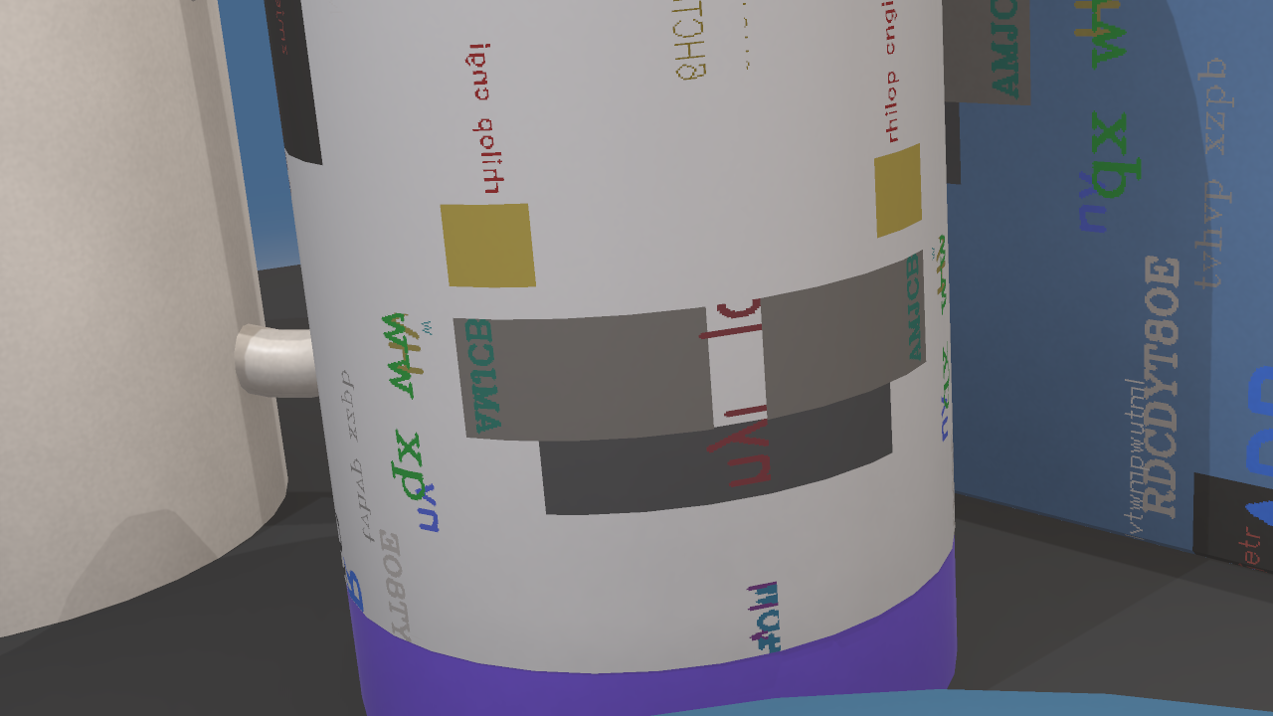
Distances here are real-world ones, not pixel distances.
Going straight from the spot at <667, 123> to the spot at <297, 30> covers 38 millimetres.
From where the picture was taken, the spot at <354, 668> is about 192 millimetres away.
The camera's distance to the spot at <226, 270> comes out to 229 millimetres.
